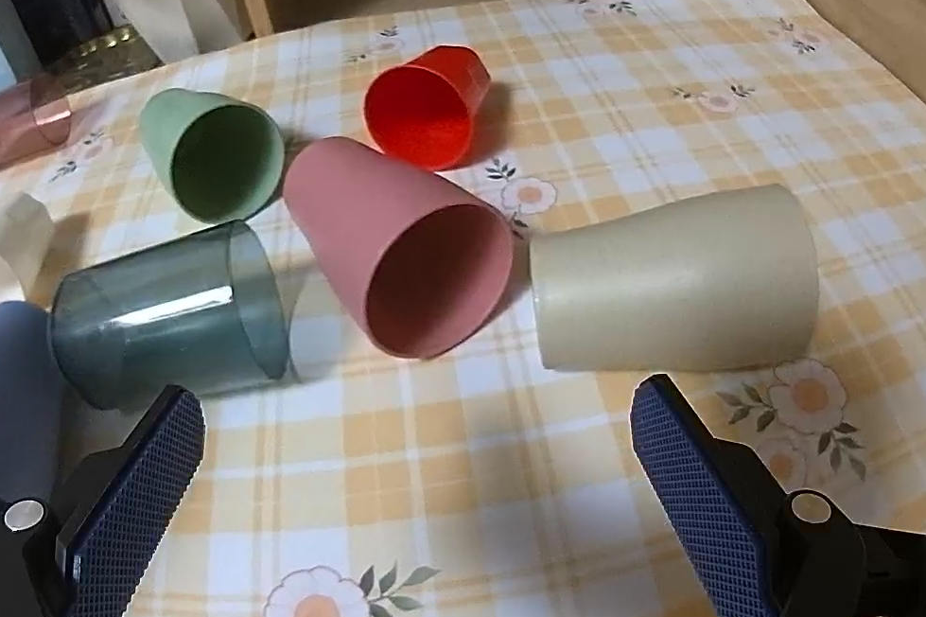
A caption banner slides in from one edge of the photo. From which edge, bottom or top, must it come to cover the green cup at (x=214, y=149) before the translucent grey-teal plastic cup at (x=187, y=311)? -> top
If I exchange the positions of the pink cup at (x=413, y=255) and the red cup at (x=25, y=119), which way does the red cup at (x=25, y=119) travel in this photo, right or left? -> right
Cutting away the image from the bottom up, is the pink cup at (x=413, y=255) gone before the green cup at (x=214, y=149)? -> yes
Under the convention that brightness falls off with distance from the lens in a depth image, which object shows up more brightly, the translucent grey-teal plastic cup at (x=187, y=311) or the green cup at (x=214, y=149)? -> the translucent grey-teal plastic cup
Suppose the green cup at (x=214, y=149) were placed in the translucent grey-teal plastic cup at (x=187, y=311)'s spot. Would it appear larger in the camera image than it does now? -> yes
Viewed in portrait after a clockwise quarter-turn, does the green cup at (x=214, y=149) lie toward the bottom or top? -> top
